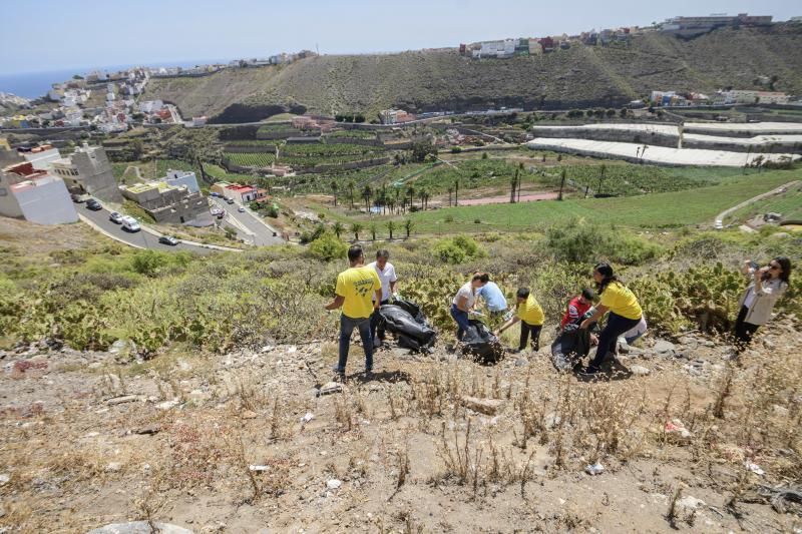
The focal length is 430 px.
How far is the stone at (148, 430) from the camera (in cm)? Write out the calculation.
Edges: (134, 430), (161, 430)
True size ≈ 27.9 cm
Size in pixels = 161 - 134 = 27 px
Distance from the camera = focal length * true size / size in pixels = 430 * 27.9 / 27 = 444.3 cm
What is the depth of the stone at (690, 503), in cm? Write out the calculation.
Edges: (677, 500), (703, 506)
True size ≈ 18.1 cm
Size in pixels = sqrt((703 - 677)^2 + (506 - 500)^2) = 27 px
Distance from the camera = focal length * true size / size in pixels = 430 * 18.1 / 27 = 288.3 cm
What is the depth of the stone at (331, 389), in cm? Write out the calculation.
Edges: (316, 390), (344, 385)
True size ≈ 33.7 cm
Size in pixels = sqrt((344 - 316)^2 + (390 - 385)^2) = 28 px
Distance from the camera = focal length * true size / size in pixels = 430 * 33.7 / 28 = 517.5 cm
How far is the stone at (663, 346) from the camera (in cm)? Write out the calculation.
Edges: (651, 347), (675, 347)
True size ≈ 33.2 cm
Size in pixels = 675 - 651 = 24 px
Distance from the camera = focal length * true size / size in pixels = 430 * 33.2 / 24 = 594.8 cm
